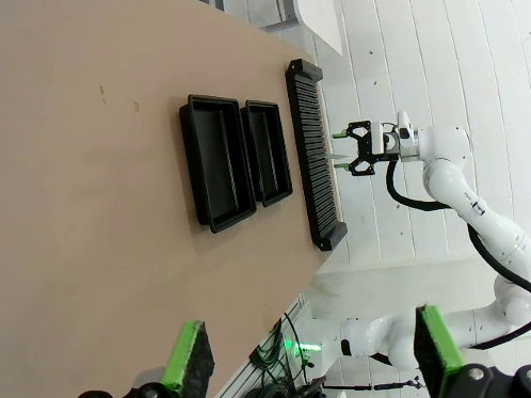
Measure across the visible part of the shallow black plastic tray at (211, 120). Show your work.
True size ≈ 19.0 cm
Edge pixels: (206, 96), (229, 226)
Size in the image = sqrt((229 - 206)^2 + (226 - 96)^2) = 132 px
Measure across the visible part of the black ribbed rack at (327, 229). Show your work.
True size ≈ 47.6 cm
Edge pixels: (301, 60), (331, 250)
Size in the image = sqrt((331 - 301)^2 + (250 - 60)^2) = 192 px
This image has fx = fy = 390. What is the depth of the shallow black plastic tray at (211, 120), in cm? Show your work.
Depth = focal length * true size / size in the image = 390 * 19.0 / 132 = 56.1 cm
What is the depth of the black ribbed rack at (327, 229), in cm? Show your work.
Depth = focal length * true size / size in the image = 390 * 47.6 / 192 = 96.7 cm
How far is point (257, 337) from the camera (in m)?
0.64
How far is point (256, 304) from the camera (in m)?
0.65
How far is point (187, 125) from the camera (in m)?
0.50
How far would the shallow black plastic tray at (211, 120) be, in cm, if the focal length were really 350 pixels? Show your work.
Depth = focal length * true size / size in the image = 350 * 19.0 / 132 = 50.4 cm
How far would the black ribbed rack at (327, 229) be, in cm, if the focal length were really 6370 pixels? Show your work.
Depth = focal length * true size / size in the image = 6370 * 47.6 / 192 = 1579.2 cm
